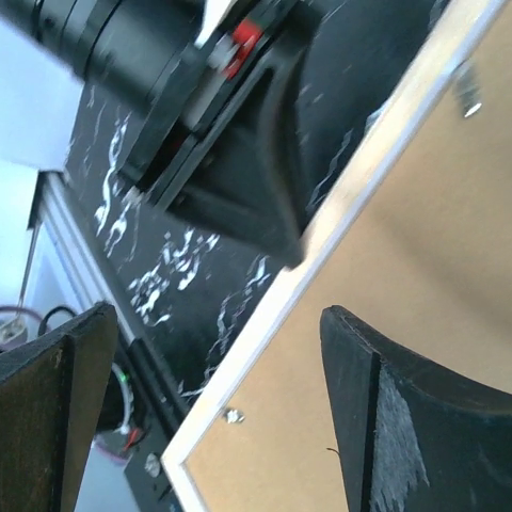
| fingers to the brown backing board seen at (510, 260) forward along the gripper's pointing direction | 38 mm |
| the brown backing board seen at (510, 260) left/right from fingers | right by 120 mm |
